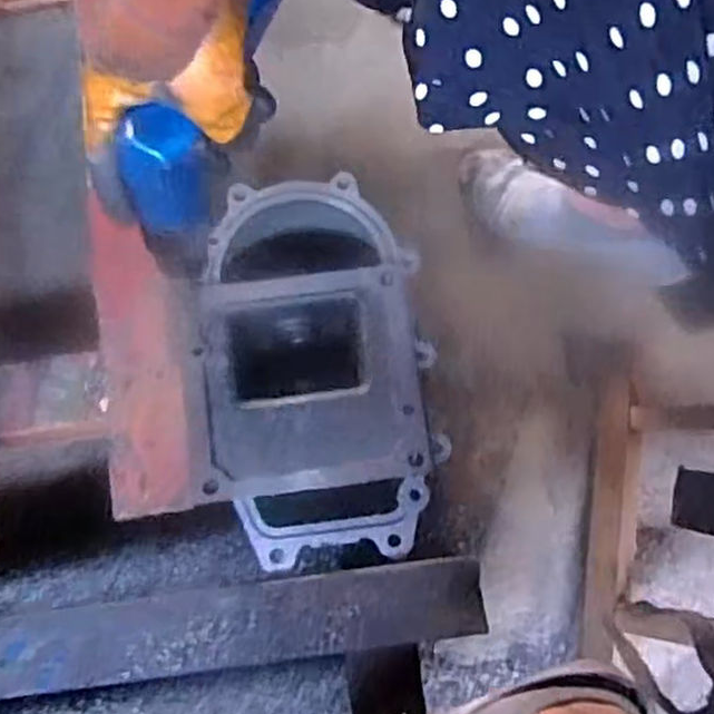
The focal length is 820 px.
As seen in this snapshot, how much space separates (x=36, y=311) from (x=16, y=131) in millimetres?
227

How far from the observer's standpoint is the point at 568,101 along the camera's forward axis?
15.39 inches

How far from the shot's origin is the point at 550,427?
69.4cm

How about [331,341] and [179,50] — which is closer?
[179,50]

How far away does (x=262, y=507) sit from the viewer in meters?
0.557

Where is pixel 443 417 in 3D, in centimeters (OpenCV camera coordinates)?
(7.3, 5.0, 69.2)

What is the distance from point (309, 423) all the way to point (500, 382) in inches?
8.05

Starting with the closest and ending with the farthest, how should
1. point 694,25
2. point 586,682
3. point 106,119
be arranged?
point 694,25
point 106,119
point 586,682

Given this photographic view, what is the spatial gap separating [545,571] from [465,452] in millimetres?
114

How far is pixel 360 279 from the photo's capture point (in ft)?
1.918

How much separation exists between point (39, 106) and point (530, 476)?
56.4cm

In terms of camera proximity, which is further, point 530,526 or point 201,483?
point 530,526

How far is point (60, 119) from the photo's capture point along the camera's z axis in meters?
0.769

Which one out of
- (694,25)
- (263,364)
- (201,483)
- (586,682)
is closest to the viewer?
(694,25)

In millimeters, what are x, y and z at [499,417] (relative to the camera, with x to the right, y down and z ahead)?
(119, 50, 694)

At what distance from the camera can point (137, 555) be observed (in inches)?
26.18

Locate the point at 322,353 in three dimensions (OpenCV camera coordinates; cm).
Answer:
(-2.8, -0.3, 65.6)

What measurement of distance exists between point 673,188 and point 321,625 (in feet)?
1.126

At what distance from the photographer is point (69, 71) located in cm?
76.6

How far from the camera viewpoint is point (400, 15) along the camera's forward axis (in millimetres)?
570

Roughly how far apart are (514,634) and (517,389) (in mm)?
197

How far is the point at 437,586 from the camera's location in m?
0.549

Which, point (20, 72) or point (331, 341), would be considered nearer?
point (331, 341)
